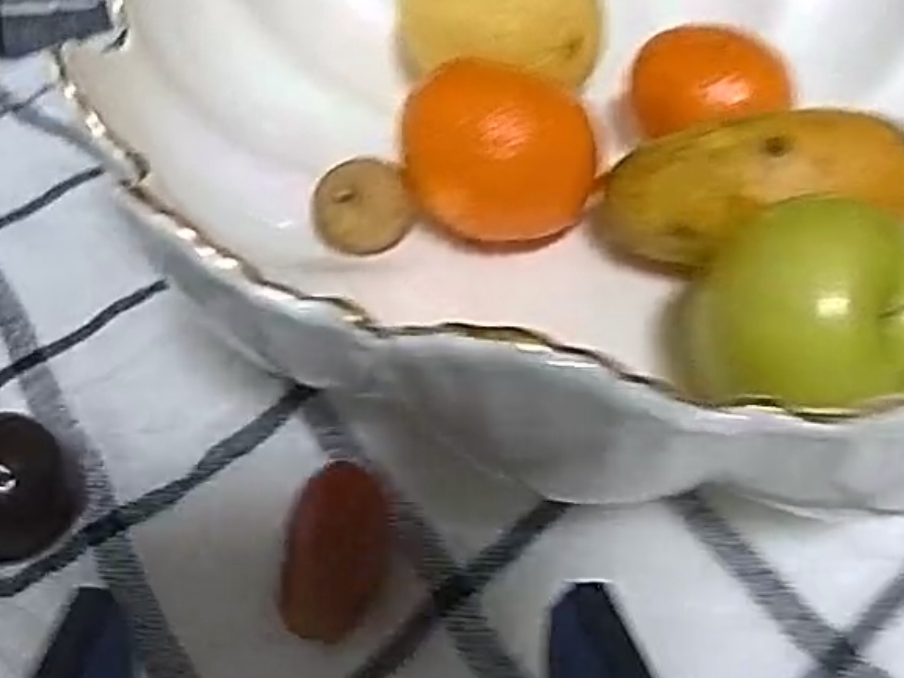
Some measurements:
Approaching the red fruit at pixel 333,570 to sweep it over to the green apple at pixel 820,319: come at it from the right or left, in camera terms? Left
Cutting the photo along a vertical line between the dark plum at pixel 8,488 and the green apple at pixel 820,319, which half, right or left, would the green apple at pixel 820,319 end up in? Right
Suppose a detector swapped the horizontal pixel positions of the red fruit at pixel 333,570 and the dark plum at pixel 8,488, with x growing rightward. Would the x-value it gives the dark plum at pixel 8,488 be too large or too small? Too large
